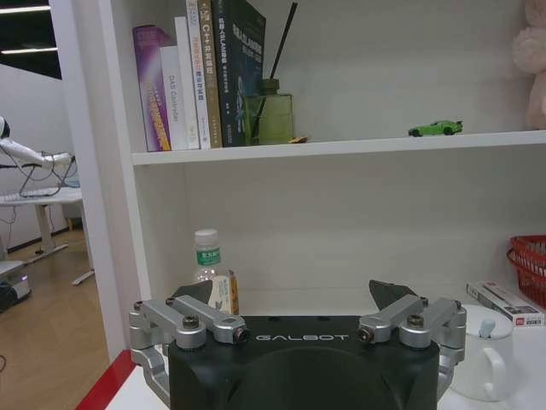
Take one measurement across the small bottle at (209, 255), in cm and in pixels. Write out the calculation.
True size ~ 3.9 cm
Edge pixels: (196, 255), (219, 255)
Apparent size = 219 - 196 = 23 px
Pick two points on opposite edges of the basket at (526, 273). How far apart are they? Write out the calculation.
True size ~ 12.8 cm
Edge pixels: (526, 237), (526, 295)
Apparent size = 295 - 237 = 58 px
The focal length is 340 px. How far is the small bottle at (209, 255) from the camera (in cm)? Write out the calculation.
Depth = focal length * true size / apparent size = 340 * 3.9 / 23 = 57.7 cm
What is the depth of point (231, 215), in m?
0.787
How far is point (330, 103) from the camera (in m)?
0.722
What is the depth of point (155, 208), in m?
0.612
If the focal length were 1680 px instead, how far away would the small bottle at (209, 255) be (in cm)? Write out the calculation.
Depth = focal length * true size / apparent size = 1680 * 3.9 / 23 = 284.9 cm
